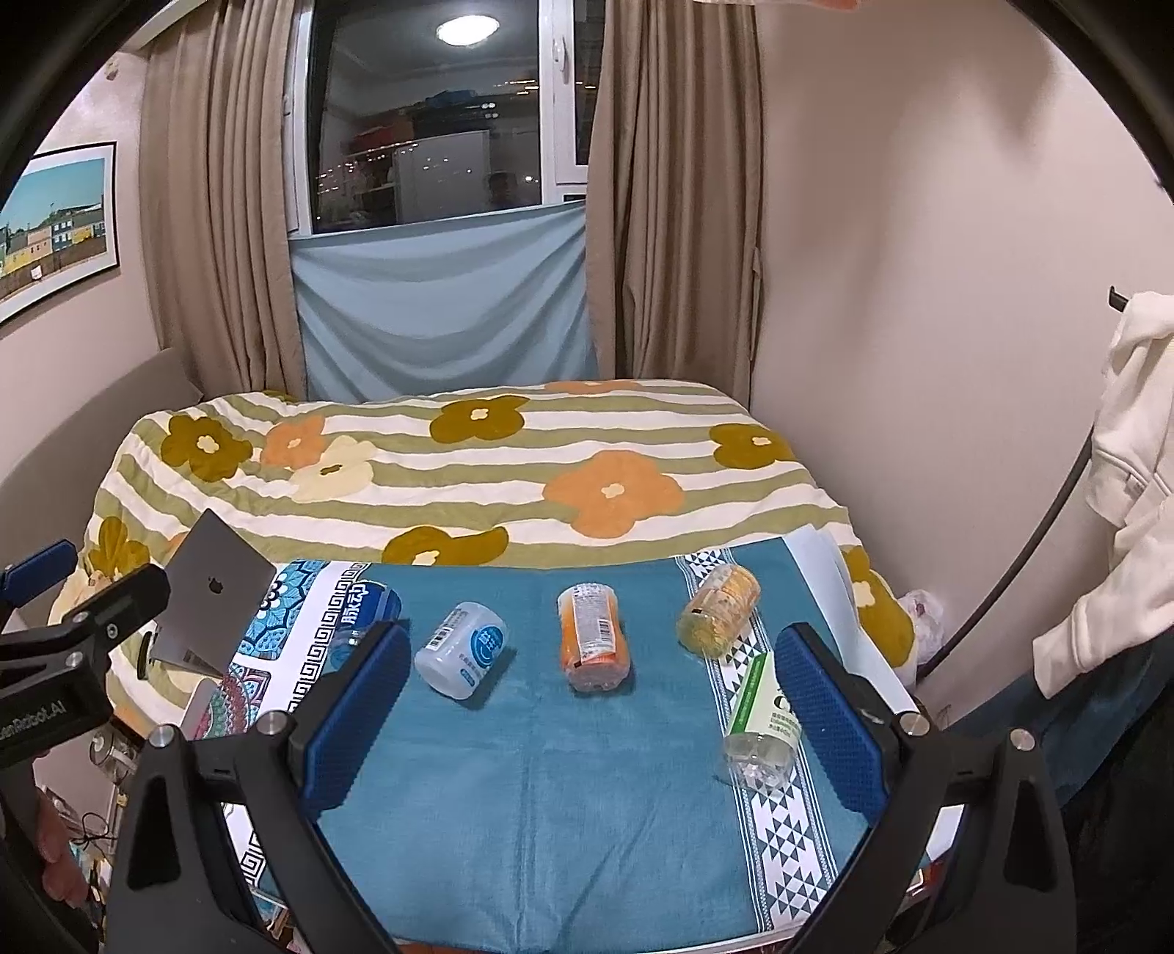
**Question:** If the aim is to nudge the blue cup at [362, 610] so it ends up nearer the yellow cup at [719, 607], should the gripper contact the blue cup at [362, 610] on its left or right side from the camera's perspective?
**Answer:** left

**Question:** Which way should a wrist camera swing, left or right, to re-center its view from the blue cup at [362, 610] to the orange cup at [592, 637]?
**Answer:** right

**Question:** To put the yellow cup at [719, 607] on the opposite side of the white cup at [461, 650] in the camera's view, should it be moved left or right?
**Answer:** left

